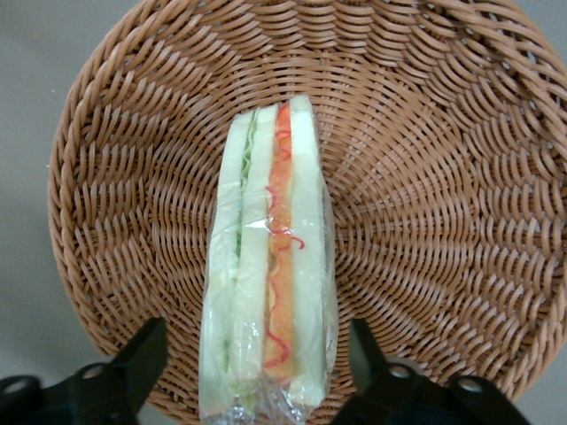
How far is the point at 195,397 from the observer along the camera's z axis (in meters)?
0.232

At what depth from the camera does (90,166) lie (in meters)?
0.196

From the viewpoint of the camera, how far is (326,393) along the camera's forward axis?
12.7 centimetres

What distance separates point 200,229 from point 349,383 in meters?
0.149

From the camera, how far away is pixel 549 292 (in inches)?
6.94

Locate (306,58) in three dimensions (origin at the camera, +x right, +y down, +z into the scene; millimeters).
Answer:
(12, -92, 200)

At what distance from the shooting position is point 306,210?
0.149 m

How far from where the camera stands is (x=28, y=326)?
0.949 feet

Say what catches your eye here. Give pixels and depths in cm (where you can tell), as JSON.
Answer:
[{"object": "wicker basket", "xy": [425, 177], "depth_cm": 20.6}, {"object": "clear-wrapped sandwich", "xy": [266, 265]}]

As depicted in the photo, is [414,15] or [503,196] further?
[503,196]

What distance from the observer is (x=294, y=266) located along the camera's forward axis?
13.9cm

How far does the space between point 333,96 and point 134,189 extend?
14.1 cm

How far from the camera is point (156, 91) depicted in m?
0.195

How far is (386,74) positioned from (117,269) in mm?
208

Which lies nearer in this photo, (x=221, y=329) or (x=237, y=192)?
(x=221, y=329)

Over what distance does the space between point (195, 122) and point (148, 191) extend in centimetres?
5.8

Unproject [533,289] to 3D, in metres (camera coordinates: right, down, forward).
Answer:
(0.133, 0.039, 0.183)

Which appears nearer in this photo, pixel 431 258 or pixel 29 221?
pixel 431 258
